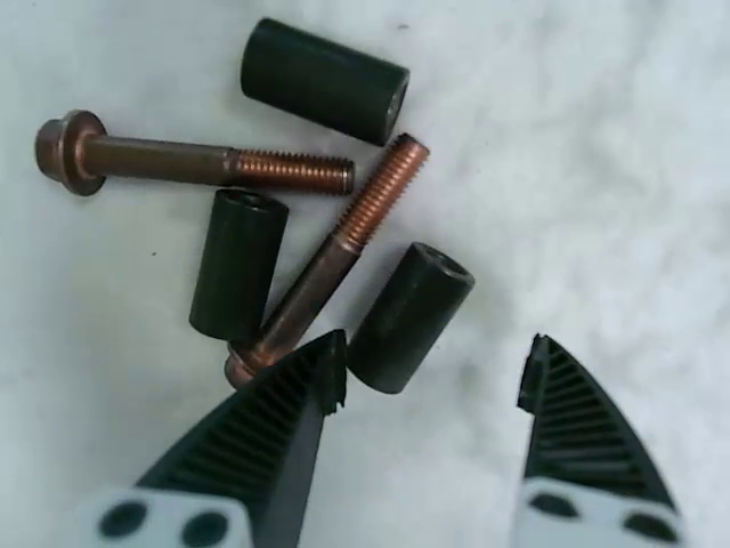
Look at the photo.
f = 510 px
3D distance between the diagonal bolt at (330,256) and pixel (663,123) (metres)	0.08
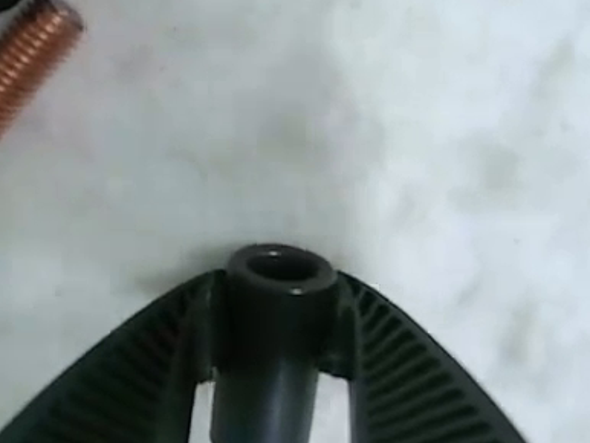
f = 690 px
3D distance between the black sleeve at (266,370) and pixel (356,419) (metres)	0.03
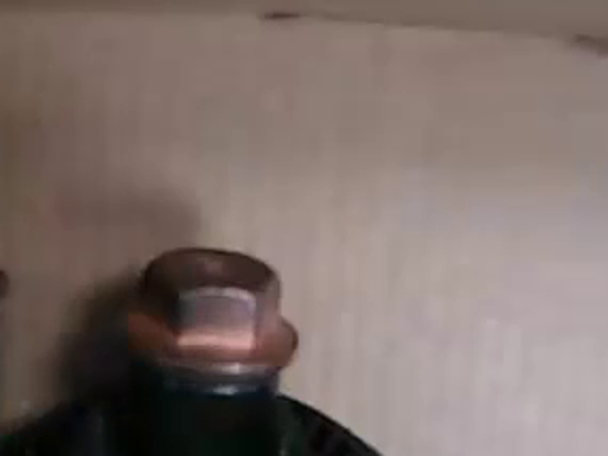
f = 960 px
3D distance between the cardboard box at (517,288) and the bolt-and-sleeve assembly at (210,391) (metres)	0.05
